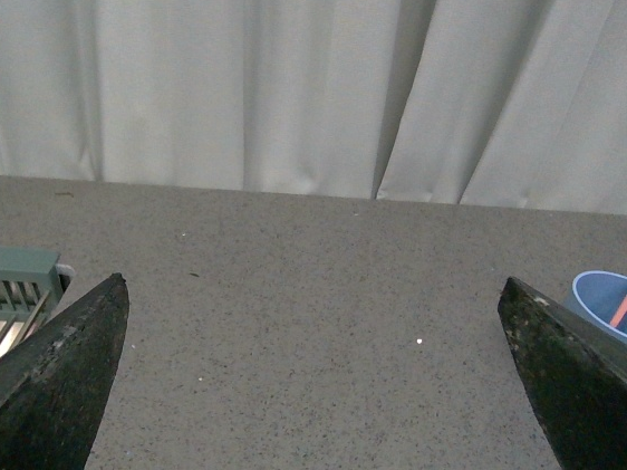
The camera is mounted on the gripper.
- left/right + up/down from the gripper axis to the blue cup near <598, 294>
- 282 mm to the right / 190 mm down
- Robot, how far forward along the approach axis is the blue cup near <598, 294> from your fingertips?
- 222 mm
